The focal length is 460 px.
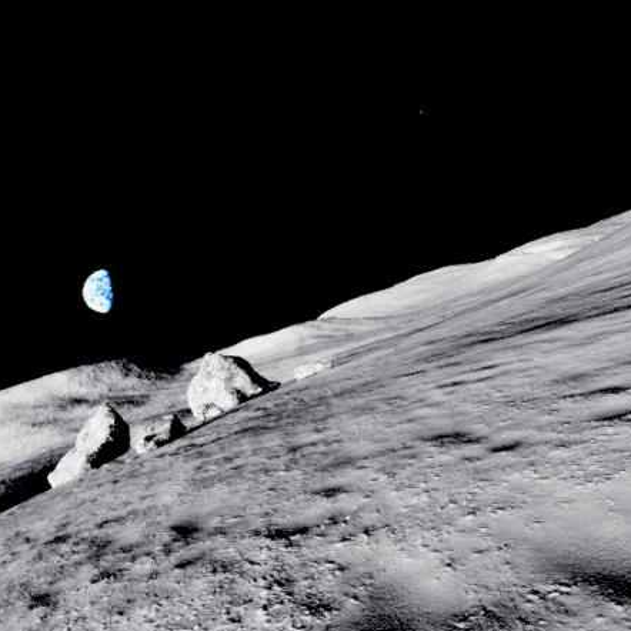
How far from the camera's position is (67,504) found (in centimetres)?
1352

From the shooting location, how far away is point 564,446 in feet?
16.2

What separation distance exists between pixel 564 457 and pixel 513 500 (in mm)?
945

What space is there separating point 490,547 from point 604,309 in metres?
11.3

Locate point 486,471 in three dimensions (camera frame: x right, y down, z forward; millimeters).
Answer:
(1931, 1796, 4972)

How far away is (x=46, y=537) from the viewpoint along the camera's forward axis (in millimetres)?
9782

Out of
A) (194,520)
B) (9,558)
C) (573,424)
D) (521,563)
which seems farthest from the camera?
(9,558)

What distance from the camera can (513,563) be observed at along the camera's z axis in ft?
10.8

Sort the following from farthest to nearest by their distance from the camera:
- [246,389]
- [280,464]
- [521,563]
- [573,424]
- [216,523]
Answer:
[246,389], [280,464], [216,523], [573,424], [521,563]

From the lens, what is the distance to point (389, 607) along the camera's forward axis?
3.27m

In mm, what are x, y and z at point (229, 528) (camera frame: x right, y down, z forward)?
(-1162, 2903, 5933)

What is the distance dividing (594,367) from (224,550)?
646 cm

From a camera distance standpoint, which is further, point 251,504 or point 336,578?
point 251,504

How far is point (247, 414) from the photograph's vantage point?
20.8 m

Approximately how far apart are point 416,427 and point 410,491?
8.84 ft

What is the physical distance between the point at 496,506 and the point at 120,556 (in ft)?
17.8

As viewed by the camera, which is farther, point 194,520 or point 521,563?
point 194,520

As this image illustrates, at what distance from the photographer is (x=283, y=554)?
183 inches

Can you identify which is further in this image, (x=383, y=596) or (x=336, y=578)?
(x=336, y=578)

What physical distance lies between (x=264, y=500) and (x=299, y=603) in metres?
2.99

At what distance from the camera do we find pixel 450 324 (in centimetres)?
2715

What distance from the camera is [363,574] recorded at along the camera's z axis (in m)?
3.81

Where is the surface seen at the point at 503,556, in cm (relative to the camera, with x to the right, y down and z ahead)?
(149, 192, 342)
